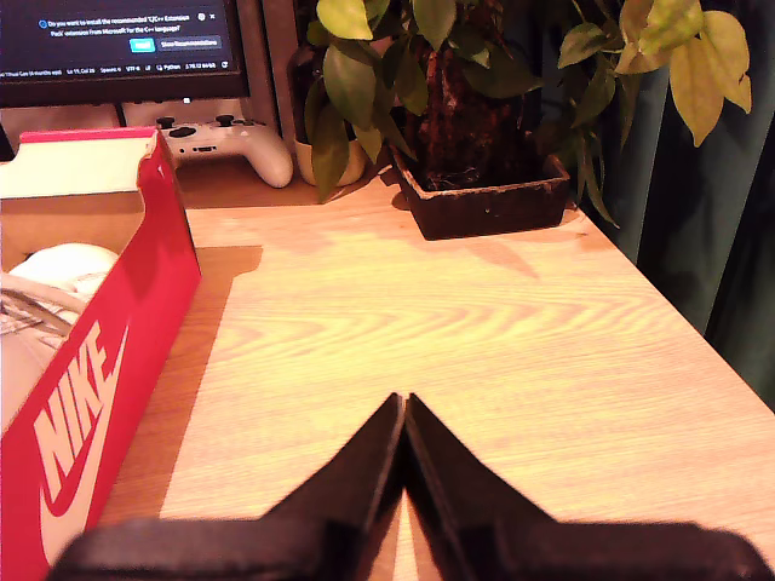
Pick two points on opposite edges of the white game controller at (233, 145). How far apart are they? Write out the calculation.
True size ~ 13.4 cm
Endpoints: (160, 127), (292, 161)
Apparent size = sqrt((292 - 160)**2 + (161 - 127)**2) = 136 px
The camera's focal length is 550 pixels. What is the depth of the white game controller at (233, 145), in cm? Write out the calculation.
Distance = focal length * true size / apparent size = 550 * 13.4 / 136 = 54.2 cm
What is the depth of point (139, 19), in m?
0.372
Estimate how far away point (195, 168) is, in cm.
58.0
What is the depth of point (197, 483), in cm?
25.7
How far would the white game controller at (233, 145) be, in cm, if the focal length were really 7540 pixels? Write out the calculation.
Distance = focal length * true size / apparent size = 7540 * 13.4 / 136 = 742.9 cm
